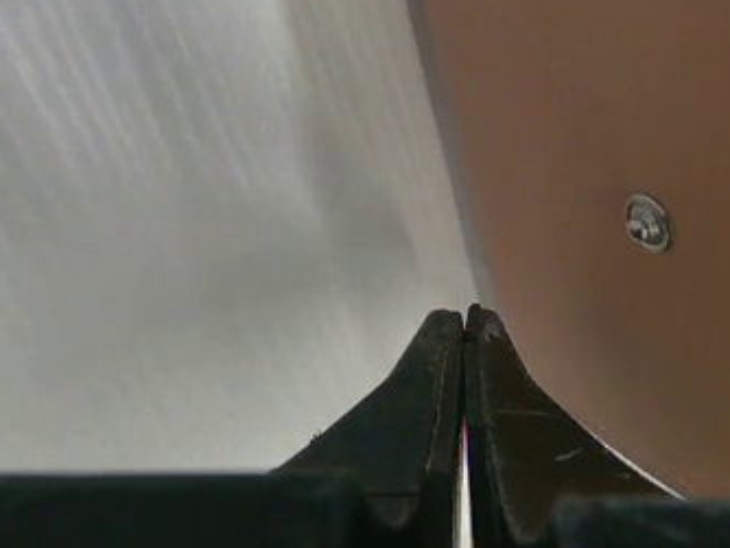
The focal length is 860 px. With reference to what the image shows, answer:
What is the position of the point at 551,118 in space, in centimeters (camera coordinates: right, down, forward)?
(3.0, -2.5, 13.3)

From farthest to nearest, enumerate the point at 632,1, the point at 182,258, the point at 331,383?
the point at 331,383 > the point at 182,258 > the point at 632,1

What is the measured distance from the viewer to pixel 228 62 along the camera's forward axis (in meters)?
0.15

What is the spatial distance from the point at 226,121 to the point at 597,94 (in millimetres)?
65

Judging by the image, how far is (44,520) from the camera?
3.5 cm

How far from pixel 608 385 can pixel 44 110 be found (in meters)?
0.11

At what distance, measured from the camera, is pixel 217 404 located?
0.17 meters

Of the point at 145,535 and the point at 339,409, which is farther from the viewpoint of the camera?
the point at 339,409

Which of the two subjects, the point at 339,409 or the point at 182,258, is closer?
the point at 182,258

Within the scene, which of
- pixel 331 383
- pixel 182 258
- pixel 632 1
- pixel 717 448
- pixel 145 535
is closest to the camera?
pixel 145 535

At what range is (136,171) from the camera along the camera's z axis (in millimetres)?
148

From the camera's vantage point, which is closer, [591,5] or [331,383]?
[591,5]

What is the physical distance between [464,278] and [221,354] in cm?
5.3

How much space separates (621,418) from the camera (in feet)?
0.50

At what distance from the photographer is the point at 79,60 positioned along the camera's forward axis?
0.14 meters

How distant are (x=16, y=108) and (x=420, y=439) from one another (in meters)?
0.09

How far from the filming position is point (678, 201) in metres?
0.12

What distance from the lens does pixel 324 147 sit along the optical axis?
0.523ft

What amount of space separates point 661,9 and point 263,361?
101 mm

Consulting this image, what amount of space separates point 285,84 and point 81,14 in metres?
0.04

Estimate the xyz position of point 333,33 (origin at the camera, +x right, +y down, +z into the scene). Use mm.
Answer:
(-6, -43, 152)

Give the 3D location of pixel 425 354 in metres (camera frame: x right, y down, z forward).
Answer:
(0.009, 0.011, 0.120)

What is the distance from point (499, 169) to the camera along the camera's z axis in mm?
155
